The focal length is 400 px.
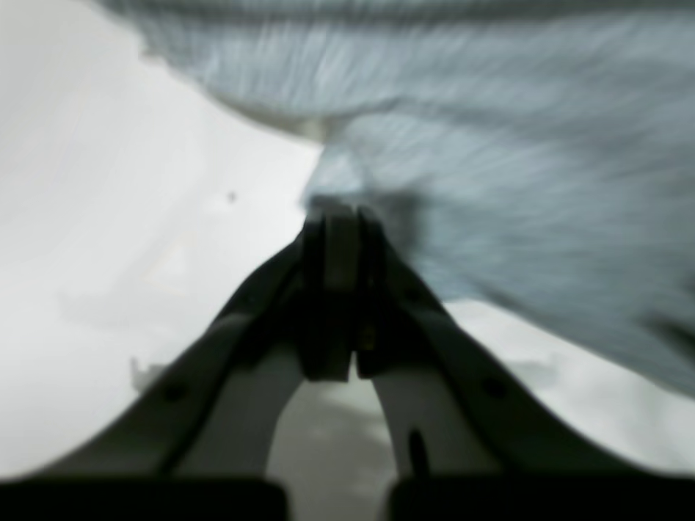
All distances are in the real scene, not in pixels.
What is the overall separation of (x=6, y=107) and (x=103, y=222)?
2.18 inches

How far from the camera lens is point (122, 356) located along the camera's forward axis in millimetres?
165

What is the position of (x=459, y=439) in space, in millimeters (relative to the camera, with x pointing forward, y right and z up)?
(61, 17, -27)

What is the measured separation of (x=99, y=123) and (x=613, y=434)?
0.244 meters

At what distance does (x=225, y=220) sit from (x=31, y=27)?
0.099 meters

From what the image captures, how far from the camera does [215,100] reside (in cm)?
15.0

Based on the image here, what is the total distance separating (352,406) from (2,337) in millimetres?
152

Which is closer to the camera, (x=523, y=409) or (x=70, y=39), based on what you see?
(x=523, y=409)

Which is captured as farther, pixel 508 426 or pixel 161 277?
pixel 161 277

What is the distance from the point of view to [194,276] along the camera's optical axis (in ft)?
0.527

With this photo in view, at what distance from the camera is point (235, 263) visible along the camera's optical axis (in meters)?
0.160

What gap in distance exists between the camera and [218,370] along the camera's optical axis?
6.6 cm

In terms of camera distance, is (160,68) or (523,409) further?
(160,68)

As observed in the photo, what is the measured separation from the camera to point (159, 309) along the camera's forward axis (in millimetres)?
162

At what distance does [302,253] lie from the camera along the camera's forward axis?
0.329ft

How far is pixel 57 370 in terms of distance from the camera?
16.5 centimetres

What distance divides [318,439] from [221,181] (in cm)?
11.8

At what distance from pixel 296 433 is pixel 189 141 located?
0.130 meters

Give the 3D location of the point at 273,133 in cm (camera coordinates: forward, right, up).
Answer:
(15.0, -2.8, 4.8)

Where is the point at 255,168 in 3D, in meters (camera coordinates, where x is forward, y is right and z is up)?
(0.154, -0.036, 0.036)

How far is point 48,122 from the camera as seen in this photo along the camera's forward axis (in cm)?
14.9
